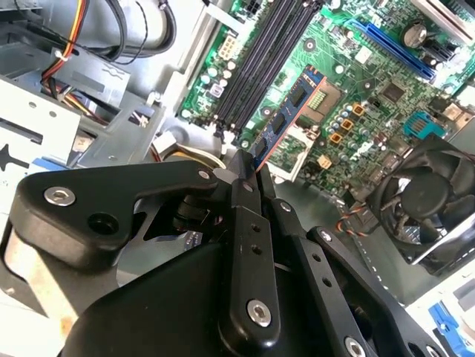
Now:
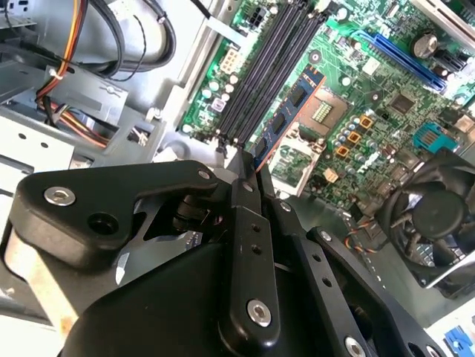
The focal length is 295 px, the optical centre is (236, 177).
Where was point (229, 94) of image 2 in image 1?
[227, 79]
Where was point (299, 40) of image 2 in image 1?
[294, 28]
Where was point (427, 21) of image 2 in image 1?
[417, 12]
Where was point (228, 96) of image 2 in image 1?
[226, 82]
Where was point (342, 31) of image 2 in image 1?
[336, 20]
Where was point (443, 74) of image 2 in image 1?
[432, 63]
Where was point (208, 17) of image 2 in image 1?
[207, 4]
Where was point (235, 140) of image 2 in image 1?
[232, 125]
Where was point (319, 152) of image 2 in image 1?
[313, 139]
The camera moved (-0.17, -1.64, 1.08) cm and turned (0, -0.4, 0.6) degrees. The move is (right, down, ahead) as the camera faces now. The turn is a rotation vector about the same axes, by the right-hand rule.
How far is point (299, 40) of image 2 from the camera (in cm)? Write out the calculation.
In image 1: (294, 28)
Lens distortion: small
With the camera's turn undone = (294, 28) rotated by (0, 0.4, -0.6) degrees = (295, 27)
Parallax in y = 27 - 40 = -13 px
Pixels from centre = 27 - 177 = -150 px
Depth = (focal length * move down - pixels from centre * move ahead) / parallax = (295 * (-1.64) - (-150) * 1.08) / (-13) = (-483.8 - (-162)) / (-13) = -321.8 / (-13) = 24.8 cm
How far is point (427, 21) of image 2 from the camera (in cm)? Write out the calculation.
In image 1: (417, 12)
Lens distortion: small
With the camera's turn undone = (417, 12) rotated by (0, 0.4, -0.6) degrees = (418, 9)
Parallax in y = 9 - 21 = -12 px
Pixels from centre = 9 - 177 = -168 px
Depth = (focal length * move down - pixels from centre * move ahead) / parallax = (295 * (-1.64) - (-168) * 1.08) / (-12) = (-483.8 - (-181.44)) / (-12) = -302.36 / (-12) = 25.2 cm
